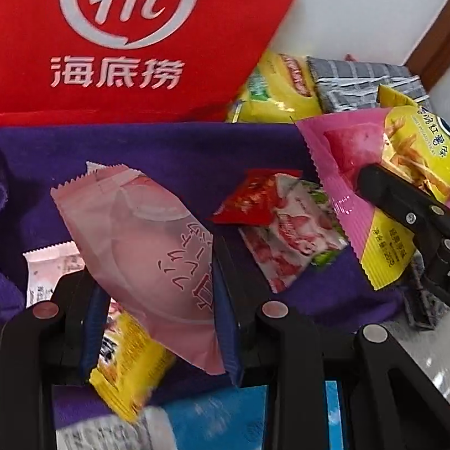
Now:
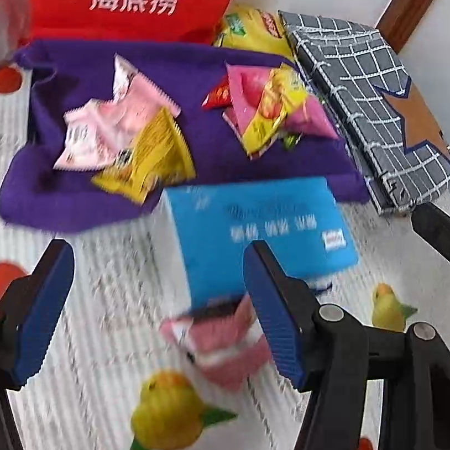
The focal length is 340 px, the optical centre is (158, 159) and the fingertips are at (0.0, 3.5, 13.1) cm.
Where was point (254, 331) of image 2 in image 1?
out of view
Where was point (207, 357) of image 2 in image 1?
out of view
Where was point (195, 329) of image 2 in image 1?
out of view
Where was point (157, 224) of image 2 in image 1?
[156, 439]
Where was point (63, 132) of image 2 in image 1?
[22, 287]
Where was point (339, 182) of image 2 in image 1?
[375, 314]
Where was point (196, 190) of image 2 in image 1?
[208, 408]
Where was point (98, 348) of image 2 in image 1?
out of view
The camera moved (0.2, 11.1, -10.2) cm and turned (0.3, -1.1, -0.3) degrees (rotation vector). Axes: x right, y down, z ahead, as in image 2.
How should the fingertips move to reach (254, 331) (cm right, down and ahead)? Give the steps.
In image 1: out of view, so can't triangulate
Depth by eye ≈ 17.4 cm
Right of the camera ≈ 5.6 cm
Down from the camera ≈ 10.0 cm
From the fingertips = (right, down, depth) − fingertips = (5.6, 10.0, 17.4) − (0.0, 3.5, 13.1) = (5.6, 6.5, 4.3) cm
Would closing now pinch that exact spot? no
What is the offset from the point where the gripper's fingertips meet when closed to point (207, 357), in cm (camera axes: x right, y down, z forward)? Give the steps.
In image 1: out of view, so can't triangulate
Depth by eye ≈ 19.1 cm
Right of the camera ≈ 3.1 cm
Down from the camera ≈ 12.8 cm
From the fingertips = (right, down, depth) − fingertips = (3.1, 12.8, 19.1) − (0.0, 3.5, 13.1) = (3.1, 9.3, 6.0) cm
Would closing now pinch that exact spot? no
